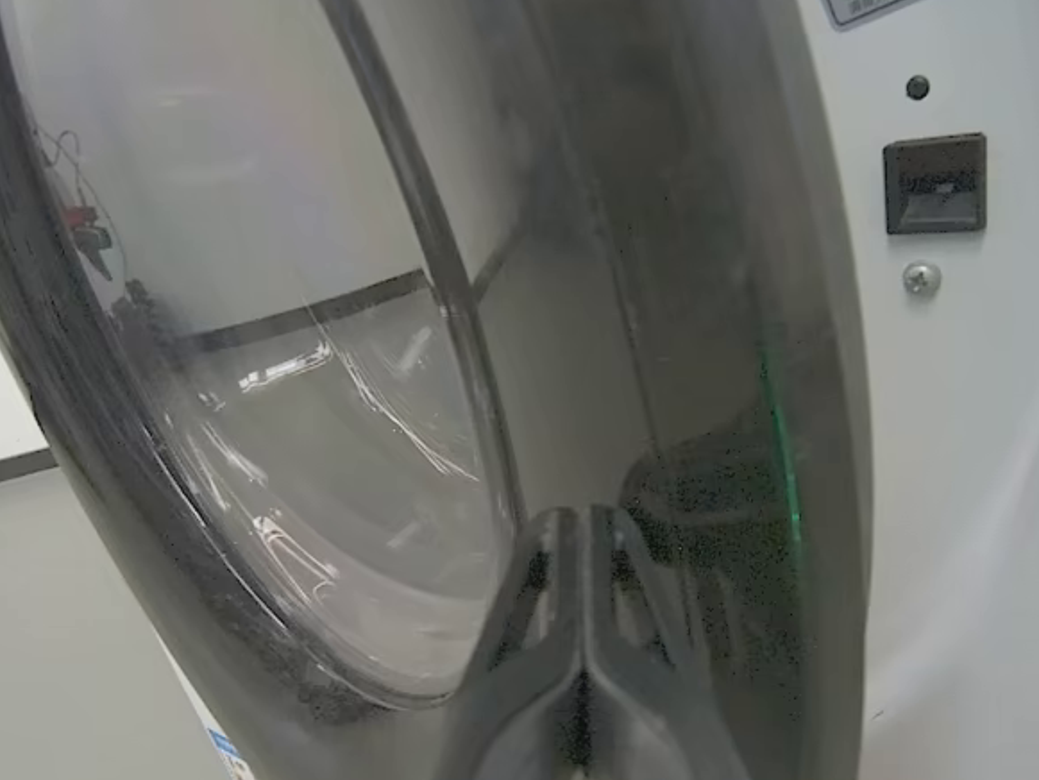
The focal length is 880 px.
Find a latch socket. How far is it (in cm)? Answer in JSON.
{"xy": [936, 183], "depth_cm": 20.7}
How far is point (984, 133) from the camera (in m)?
0.196
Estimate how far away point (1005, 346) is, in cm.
21.5
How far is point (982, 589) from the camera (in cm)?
24.2
